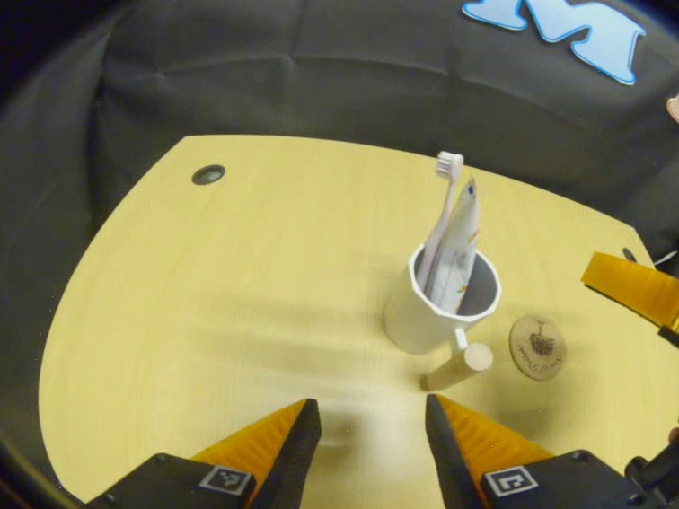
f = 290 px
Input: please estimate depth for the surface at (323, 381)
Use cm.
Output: It's roughly 26.0 cm from the lens.
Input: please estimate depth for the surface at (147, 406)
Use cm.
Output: It's roughly 21.8 cm from the lens.
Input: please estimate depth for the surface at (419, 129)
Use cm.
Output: It's roughly 56.5 cm from the lens.
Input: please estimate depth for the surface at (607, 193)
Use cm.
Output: It's roughly 51.0 cm from the lens.
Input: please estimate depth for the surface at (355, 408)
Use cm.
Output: It's roughly 24.1 cm from the lens.
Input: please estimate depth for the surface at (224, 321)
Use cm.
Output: It's roughly 30.0 cm from the lens.
